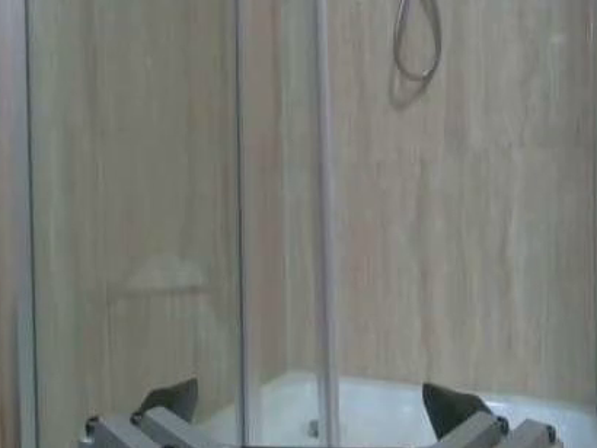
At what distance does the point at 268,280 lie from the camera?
20.52 inches

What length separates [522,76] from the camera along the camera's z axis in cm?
113.1

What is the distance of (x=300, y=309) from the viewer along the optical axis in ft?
1.71

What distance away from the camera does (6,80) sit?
0.66 m

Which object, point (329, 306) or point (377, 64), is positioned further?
point (377, 64)

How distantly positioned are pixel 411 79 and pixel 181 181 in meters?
0.82

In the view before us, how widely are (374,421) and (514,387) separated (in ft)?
1.10

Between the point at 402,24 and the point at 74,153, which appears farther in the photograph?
the point at 402,24

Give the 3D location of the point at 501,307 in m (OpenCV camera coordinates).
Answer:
(0.480, 0.149, 1.129)

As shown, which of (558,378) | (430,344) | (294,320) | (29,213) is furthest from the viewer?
(430,344)

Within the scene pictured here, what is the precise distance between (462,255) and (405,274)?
143 mm

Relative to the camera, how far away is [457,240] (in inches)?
46.20

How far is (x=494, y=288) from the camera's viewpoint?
1.14 metres

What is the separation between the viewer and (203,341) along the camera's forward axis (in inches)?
21.74

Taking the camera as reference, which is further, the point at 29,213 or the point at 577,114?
the point at 577,114

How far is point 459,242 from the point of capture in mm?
1172

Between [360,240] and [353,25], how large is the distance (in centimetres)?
43.7

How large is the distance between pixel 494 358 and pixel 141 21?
0.95m

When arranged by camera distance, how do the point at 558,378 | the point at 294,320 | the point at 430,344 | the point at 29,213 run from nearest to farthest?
the point at 294,320 < the point at 29,213 < the point at 558,378 < the point at 430,344

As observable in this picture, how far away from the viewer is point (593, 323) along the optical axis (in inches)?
41.18

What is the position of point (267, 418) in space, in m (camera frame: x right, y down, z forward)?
(-0.035, 0.162, 0.520)

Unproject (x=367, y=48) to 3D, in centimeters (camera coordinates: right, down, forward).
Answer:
(18.3, -35.0, 127.7)

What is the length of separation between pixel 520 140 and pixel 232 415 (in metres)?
0.90
